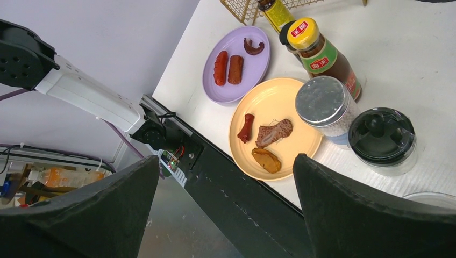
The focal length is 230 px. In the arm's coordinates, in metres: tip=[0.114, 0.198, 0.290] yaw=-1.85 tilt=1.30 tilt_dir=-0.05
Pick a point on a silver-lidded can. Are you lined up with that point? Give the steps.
Silver-lidded can: at (325, 105)
Going straight down, the gripper lands at: (344, 190)
Offset right in the picture ≈ 0.030 m, ignoring height (the point only appears left of the landing spot because of the viewpoint)
Offset up in the picture ≈ 0.079 m
Picture right, in the arm's axes = (cos(yaw), sin(yaw)) = (cos(-1.85), sin(-1.85)) = (-0.276, -0.961)
Picture up, in the arm's axes = (-sin(yaw), cos(yaw)) = (0.961, -0.276)
Move = offset right * picture right + offset up * picture up = 0.030 * (-0.276, -0.961) + 0.079 * (0.961, -0.276) = (0.068, -0.051) m
Target = tip + move = (0.114, 0.198) + (0.068, -0.051) = (0.182, 0.147) m
Distance to move = sqrt(0.068^2 + (-0.051)^2) = 0.085 m
Lined up (within 0.02 m)? 0.085 >= 0.02, so no
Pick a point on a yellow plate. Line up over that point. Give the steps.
Yellow plate: at (268, 101)
Going straight down, the gripper lands at: (344, 190)
Offset right in the picture ≈ -0.116 m
Offset up in the picture ≈ 0.184 m
Picture right, in the arm's axes = (cos(yaw), sin(yaw)) = (cos(-1.85), sin(-1.85)) = (-0.276, -0.961)
Picture up, in the arm's axes = (-sin(yaw), cos(yaw)) = (0.961, -0.276)
Move = offset right * picture right + offset up * picture up = -0.116 * (-0.276, -0.961) + 0.184 * (0.961, -0.276) = (0.209, 0.061) m
Target = tip + move = (0.114, 0.198) + (0.209, 0.061) = (0.323, 0.259) m
Distance to move = sqrt(0.209^2 + 0.061^2) = 0.218 m
Already lined up (within 0.02 m)? 0.218 >= 0.02, so no
